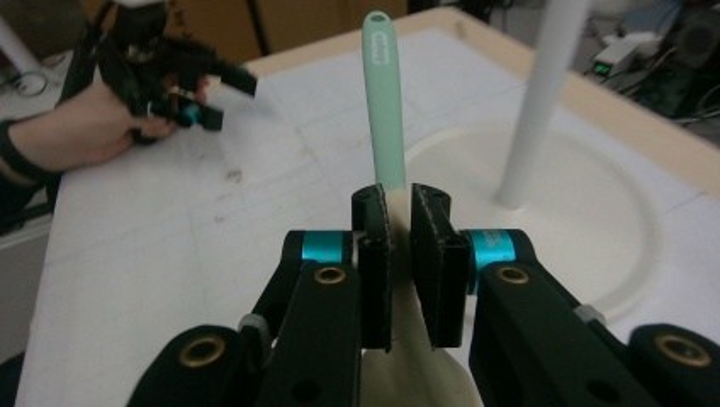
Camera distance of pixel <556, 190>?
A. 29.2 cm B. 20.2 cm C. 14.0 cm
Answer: A
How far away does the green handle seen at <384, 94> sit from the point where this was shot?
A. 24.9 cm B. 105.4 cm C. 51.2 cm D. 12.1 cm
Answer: D
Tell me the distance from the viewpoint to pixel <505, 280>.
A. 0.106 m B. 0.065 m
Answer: B
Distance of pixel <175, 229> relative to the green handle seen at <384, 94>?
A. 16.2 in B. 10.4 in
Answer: B
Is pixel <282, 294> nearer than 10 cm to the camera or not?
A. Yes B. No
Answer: A
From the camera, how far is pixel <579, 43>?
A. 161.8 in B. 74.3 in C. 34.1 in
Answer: B
